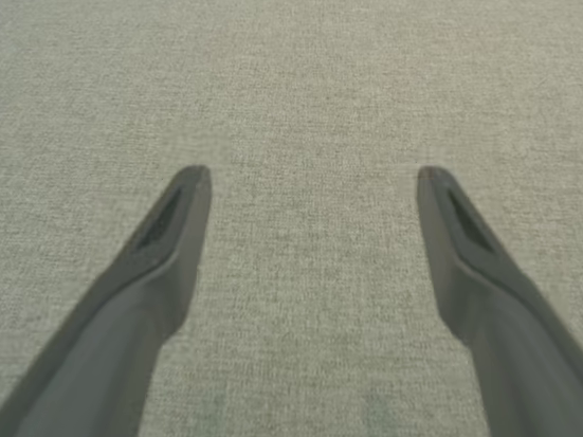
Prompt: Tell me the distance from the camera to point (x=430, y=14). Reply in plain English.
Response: The scene depth at point (x=430, y=14) is 12.0 inches.

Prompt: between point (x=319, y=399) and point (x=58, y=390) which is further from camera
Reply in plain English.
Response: Seen from the camera, of point (x=319, y=399) and point (x=58, y=390) the further one is point (x=319, y=399).

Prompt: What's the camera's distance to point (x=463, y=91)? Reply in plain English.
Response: Looking through the camera, point (x=463, y=91) is about 9.7 inches away.

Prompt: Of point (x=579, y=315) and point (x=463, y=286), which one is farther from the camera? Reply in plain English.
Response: Comparing how far point (x=463, y=286) and point (x=579, y=315) are from the camera, the farther is point (x=579, y=315).

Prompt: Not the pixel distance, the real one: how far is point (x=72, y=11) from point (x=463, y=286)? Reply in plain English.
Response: The distance separating point (x=72, y=11) and point (x=463, y=286) is roughly 12.9 inches.

